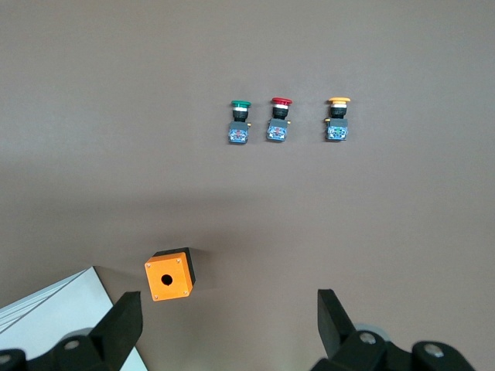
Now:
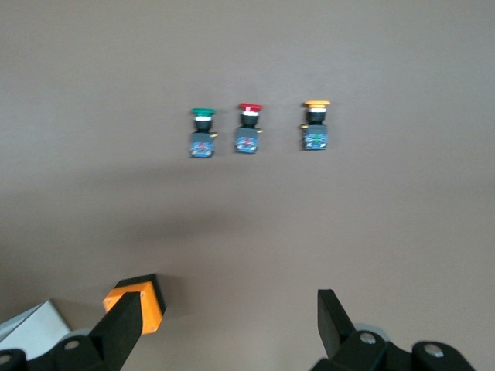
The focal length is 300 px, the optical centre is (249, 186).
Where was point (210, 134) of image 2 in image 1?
[246, 123]
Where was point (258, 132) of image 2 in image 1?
[288, 123]
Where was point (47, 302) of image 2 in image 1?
[90, 269]
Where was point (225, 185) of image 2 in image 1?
[255, 169]
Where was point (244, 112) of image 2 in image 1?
[276, 105]
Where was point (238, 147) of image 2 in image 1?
[270, 135]
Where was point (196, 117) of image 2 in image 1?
[235, 108]
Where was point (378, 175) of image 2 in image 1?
[392, 166]
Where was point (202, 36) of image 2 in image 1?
[243, 41]
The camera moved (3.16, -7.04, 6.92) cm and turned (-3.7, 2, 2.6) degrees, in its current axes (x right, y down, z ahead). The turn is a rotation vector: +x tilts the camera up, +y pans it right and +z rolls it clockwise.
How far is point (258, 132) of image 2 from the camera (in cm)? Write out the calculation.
Match in image 1: (288, 123)
Lens distortion: small
Without the rotation = (288, 123) rotated by (3.7, -2, -2.6) degrees = (275, 101)
Shift in y = 101 - 132 = -31 px
Pixels from centre = 101 - 186 = -85 px
Depth = (focal length · move down - pixels from centre · move ahead) / shift = (300 · (-7.04) - (-85) · 6.92) / (-31) = (-2112 - (-588.2)) / (-31) = -1523.8 / (-31) = 49.2 cm
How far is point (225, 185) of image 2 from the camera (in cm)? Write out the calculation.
Match in image 1: (255, 169)
Lens distortion: small
Without the rotation = (255, 169) rotated by (3.7, -2, -2.6) degrees = (243, 149)
Shift in y = 149 - 185 = -36 px
Pixels from centre = 149 - 186 = -37 px
Depth = (focal length · move down - pixels from centre · move ahead) / shift = (300 · (-7.04) - (-37) · 6.92) / (-36) = (-2112 - (-256.04)) / (-36) = -1855.96 / (-36) = 51.6 cm
